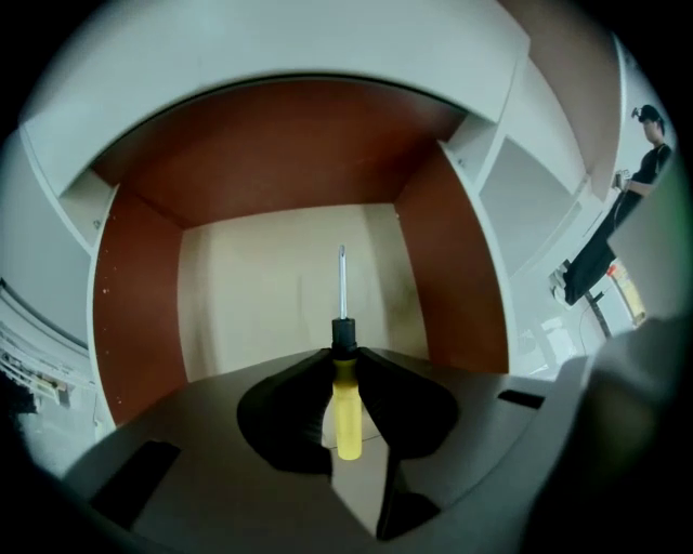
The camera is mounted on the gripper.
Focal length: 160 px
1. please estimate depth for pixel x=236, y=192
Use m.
In camera coordinates, pixel x=236, y=192 has a depth of 0.128 m.
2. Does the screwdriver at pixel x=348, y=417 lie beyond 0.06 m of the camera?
Yes
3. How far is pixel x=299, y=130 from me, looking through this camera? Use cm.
From where the picture was taken, pixel x=299, y=130 is about 8.6 cm away.
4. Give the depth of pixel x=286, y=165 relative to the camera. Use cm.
Pixel x=286, y=165 lies at roughly 11.4 cm from the camera.
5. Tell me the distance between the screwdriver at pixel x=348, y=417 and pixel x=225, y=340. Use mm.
The distance separating the screwdriver at pixel x=348, y=417 and pixel x=225, y=340 is roughly 132 mm.
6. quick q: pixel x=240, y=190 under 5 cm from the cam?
No
